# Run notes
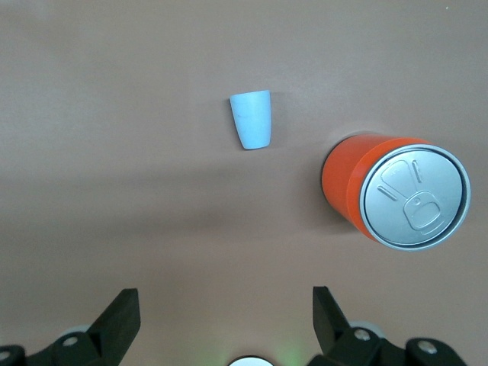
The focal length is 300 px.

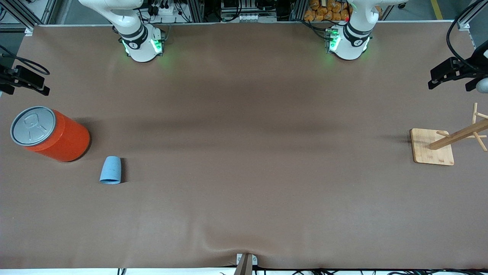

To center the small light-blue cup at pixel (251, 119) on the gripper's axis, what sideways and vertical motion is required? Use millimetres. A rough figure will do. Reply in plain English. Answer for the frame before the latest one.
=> That's 25 mm to the right and 135 mm up.
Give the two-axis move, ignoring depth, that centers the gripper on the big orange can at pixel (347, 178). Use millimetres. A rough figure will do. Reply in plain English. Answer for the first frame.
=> Move 181 mm to the right and 31 mm up.
